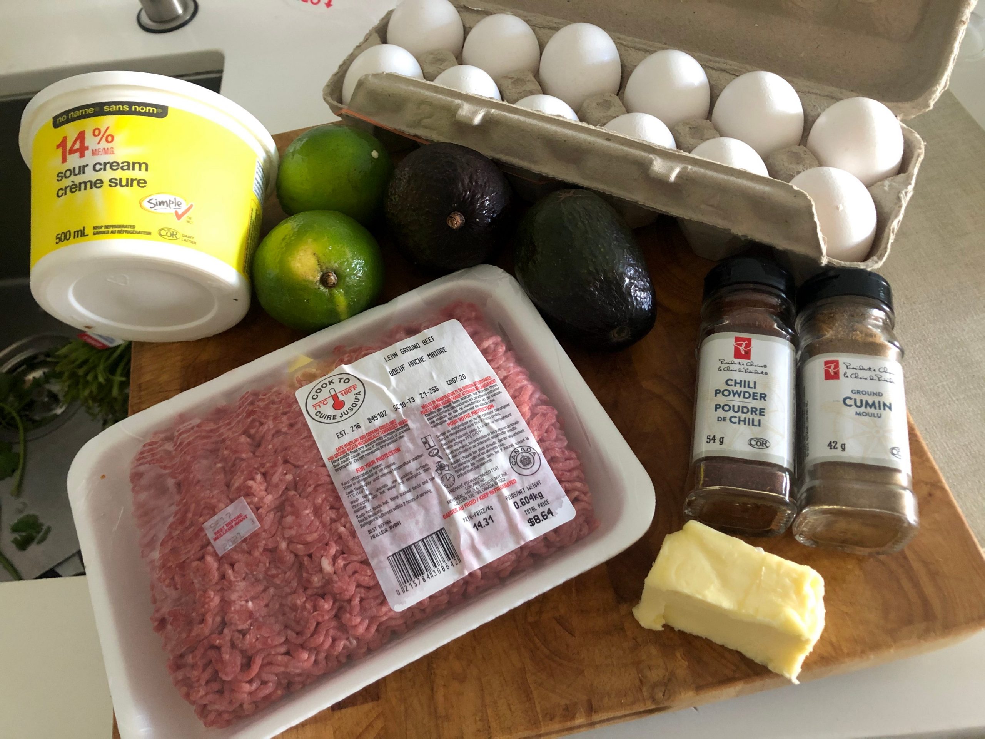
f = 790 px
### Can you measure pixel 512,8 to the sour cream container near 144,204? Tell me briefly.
Close to 236 millimetres.

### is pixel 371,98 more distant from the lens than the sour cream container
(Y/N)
Y

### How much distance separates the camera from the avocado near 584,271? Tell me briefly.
Estimated at 335 millimetres.

